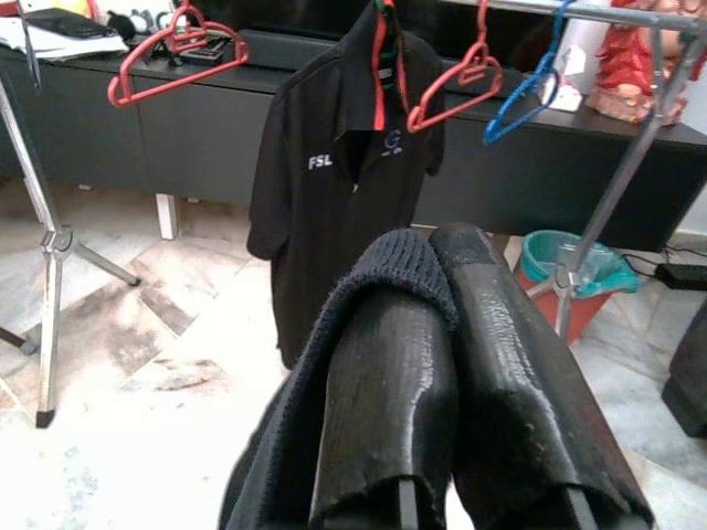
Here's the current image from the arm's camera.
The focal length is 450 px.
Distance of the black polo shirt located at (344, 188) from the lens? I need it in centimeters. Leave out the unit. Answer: 76.8
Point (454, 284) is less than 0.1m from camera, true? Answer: Yes.
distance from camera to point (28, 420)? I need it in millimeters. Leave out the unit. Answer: 898
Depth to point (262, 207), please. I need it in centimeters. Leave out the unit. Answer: 70.4
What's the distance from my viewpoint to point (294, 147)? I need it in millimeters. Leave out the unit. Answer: 652
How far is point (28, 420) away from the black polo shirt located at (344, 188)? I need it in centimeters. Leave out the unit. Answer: 78.6
